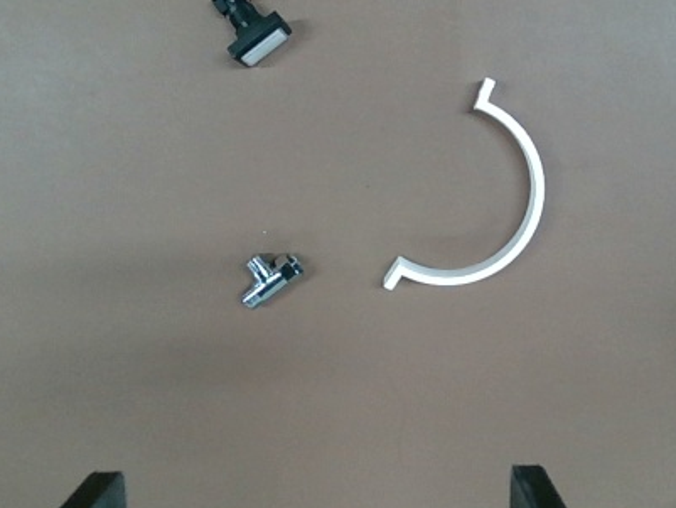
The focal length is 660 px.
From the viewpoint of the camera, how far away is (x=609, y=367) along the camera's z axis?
576mm

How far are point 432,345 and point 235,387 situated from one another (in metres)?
0.19

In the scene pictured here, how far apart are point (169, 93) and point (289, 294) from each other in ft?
0.67

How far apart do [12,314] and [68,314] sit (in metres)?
0.05

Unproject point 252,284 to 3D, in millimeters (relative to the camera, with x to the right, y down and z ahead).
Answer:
(-76, 27, 590)

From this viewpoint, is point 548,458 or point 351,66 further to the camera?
point 548,458

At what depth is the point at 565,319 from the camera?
571 millimetres

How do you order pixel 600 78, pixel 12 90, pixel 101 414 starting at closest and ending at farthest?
pixel 600 78 < pixel 12 90 < pixel 101 414

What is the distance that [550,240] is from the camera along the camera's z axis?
1.832ft

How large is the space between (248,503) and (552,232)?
38.2cm

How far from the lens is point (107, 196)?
0.59m

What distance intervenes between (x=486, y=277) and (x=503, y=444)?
0.523ft

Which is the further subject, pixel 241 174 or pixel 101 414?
pixel 101 414

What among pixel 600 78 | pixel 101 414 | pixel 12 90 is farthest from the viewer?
pixel 101 414

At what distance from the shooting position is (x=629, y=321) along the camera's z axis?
0.57 metres

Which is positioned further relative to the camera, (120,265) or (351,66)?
(120,265)

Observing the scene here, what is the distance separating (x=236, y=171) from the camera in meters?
0.57

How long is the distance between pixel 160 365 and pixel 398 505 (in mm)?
260

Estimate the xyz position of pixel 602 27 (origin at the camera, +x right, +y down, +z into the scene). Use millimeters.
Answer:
(217, -185, 520)

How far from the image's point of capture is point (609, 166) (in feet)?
1.77

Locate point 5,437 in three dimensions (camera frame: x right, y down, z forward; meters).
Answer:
(-0.320, 0.177, 0.644)

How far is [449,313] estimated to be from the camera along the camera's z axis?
580mm

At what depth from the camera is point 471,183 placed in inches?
21.84
